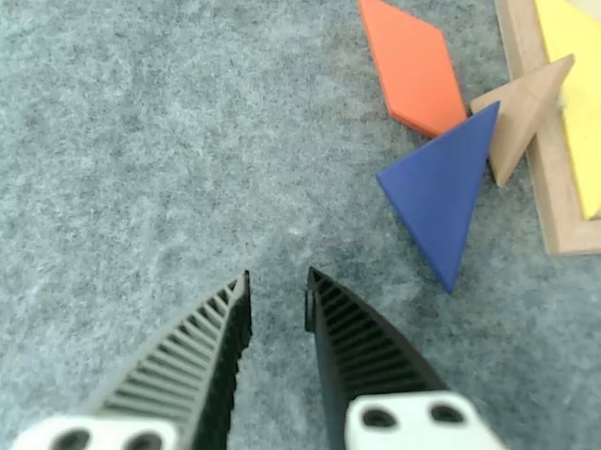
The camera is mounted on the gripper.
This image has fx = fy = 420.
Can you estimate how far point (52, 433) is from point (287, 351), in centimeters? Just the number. 8.6
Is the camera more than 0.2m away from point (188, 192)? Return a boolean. false
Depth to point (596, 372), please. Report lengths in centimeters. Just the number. 14.0
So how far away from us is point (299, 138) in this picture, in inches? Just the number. 6.4
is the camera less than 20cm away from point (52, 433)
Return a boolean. true
